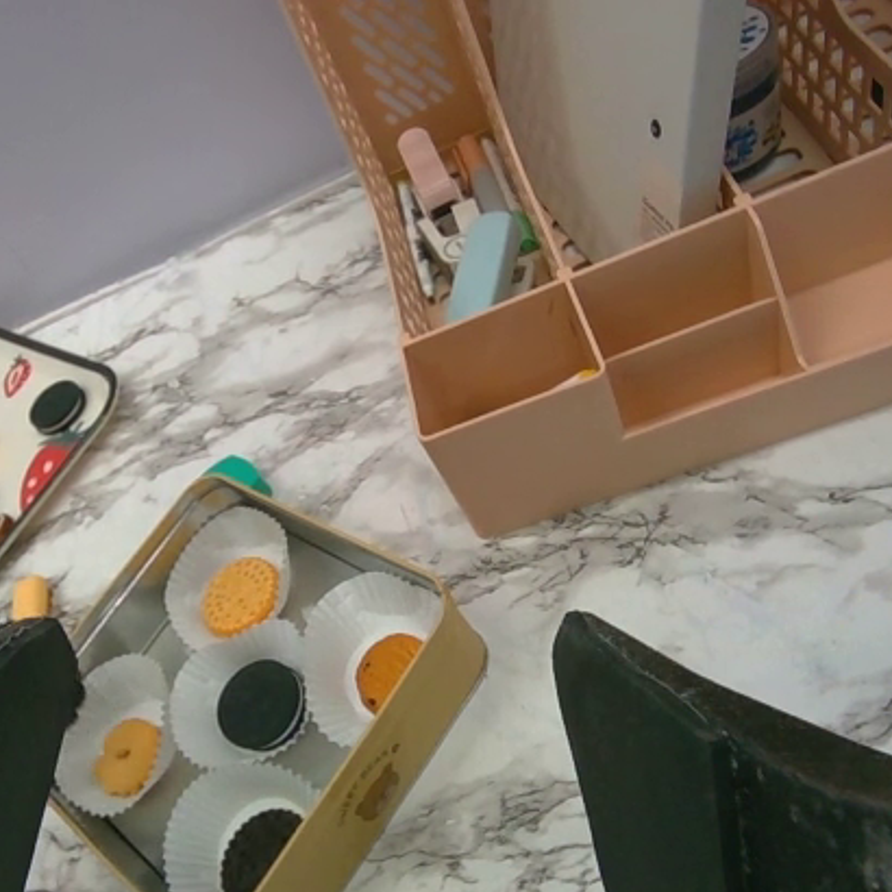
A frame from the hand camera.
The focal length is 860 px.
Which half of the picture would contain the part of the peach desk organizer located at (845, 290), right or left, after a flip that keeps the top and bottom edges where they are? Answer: left
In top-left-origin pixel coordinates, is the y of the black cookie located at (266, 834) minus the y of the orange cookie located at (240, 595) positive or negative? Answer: positive
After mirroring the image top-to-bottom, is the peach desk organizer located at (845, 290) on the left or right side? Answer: right
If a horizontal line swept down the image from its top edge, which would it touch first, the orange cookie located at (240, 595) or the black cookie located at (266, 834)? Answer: the orange cookie
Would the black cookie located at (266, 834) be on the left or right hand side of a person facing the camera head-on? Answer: right
